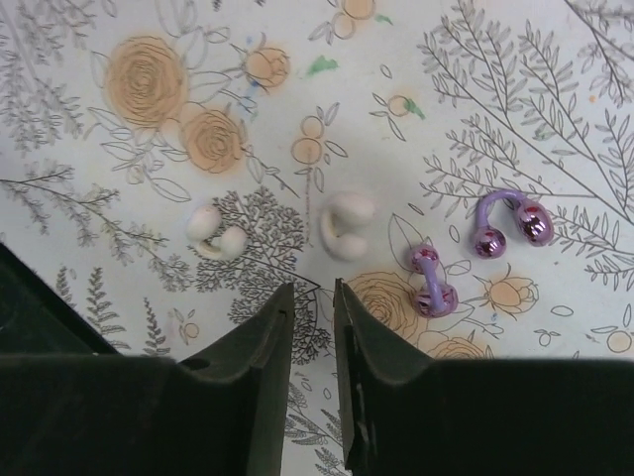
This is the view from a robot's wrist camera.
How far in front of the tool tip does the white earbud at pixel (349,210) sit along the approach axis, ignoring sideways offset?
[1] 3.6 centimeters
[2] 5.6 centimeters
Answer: 1
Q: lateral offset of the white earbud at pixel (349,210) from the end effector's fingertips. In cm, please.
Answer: right by 1.5 centimeters
